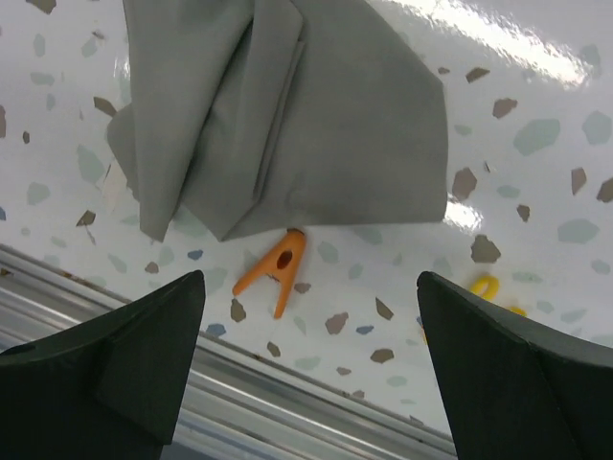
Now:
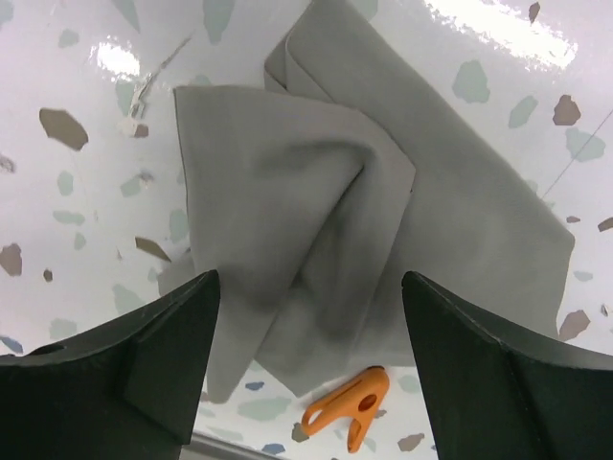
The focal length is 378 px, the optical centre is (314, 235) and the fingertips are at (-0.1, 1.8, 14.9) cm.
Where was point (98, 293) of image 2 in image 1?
[65, 155]
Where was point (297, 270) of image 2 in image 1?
[208, 110]
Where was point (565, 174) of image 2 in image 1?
[430, 26]
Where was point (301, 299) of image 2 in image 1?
[214, 135]
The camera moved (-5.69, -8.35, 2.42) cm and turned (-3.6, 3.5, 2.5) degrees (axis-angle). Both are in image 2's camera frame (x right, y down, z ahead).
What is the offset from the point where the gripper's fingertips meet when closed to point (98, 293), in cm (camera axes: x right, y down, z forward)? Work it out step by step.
Same point in image 1: (65, 155)
Lens distortion: small
Without the rotation = (65, 155) rotated by (3.6, -3.5, -2.5) degrees = (22, 138)
Shift in y = 138 - 293 = -155 px
Pixels from centre = 138 - 235 = -97 px
Depth = (focal length * move down - pixels from centre * move ahead) / shift = (378 * (-8.35) - (-97) * 2.42) / (-155) = (-3156.3 - (-234.74)) / (-155) = -2921.56 / (-155) = 18.8 cm
Right of the camera ~ -10.9 cm
Down from the camera ~ 2.9 cm
Offset = (right, down, depth) - fingertips = (-10.9, 2.9, 18.8) - (-0.1, 1.8, 14.9) = (-10.8, 1.1, 3.9) cm
Is that point where the fingertips would close? no
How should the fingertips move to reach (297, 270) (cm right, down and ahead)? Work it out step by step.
Same point in image 1: (208, 110)
Lens distortion: small
Without the rotation = (208, 110) rotated by (3.6, -3.5, -2.5) degrees = (174, 86)
Shift in y = 86 - 270 = -184 px
Pixels from centre = 86 - 235 = -149 px
Depth = (focal length * move down - pixels from centre * move ahead) / shift = (378 * (-8.35) - (-149) * 2.42) / (-184) = (-3156.3 - (-360.58)) / (-184) = -2795.72 / (-184) = 15.2 cm
Right of the camera = (x - centre x) * depth / focal length = (297 - 314) * 15.2 / 378 = -0.7 cm
Down from the camera = (y - centre y) * depth / focal length = (270 - 235) * 15.2 / 378 = 1.4 cm
Offset = (right, down, depth) - fingertips = (-0.7, 1.4, 15.2) - (-0.1, 1.8, 14.9) = (-0.6, -0.4, 0.3) cm
Is that point where the fingertips would close? yes
